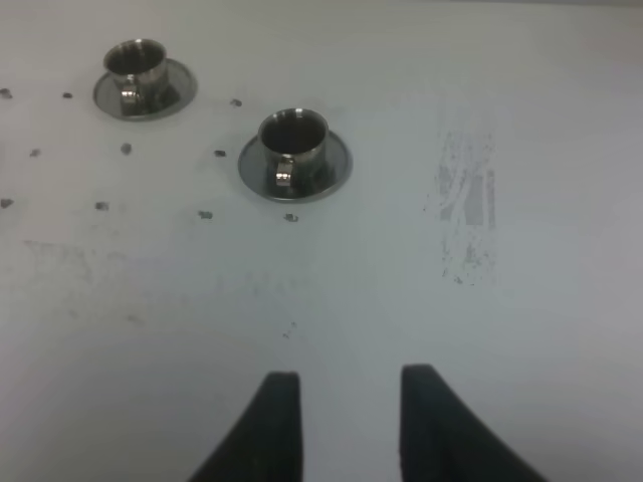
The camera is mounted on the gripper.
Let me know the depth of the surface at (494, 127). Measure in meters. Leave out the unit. 0.549
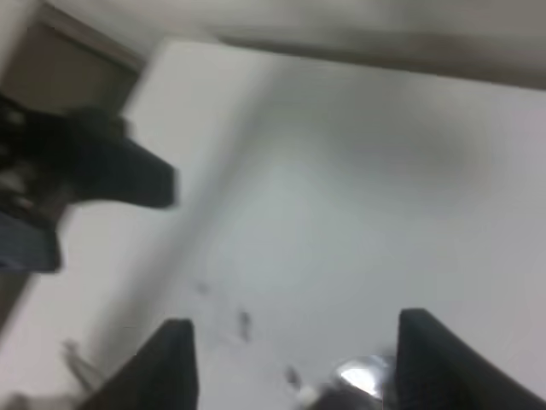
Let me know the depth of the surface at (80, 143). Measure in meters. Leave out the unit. 0.228
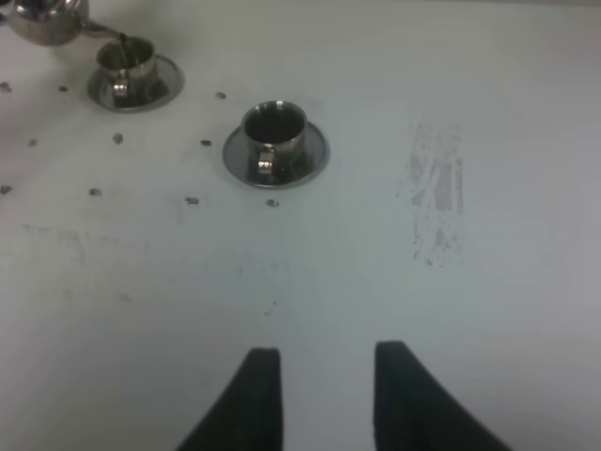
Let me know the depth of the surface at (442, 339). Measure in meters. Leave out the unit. 0.398
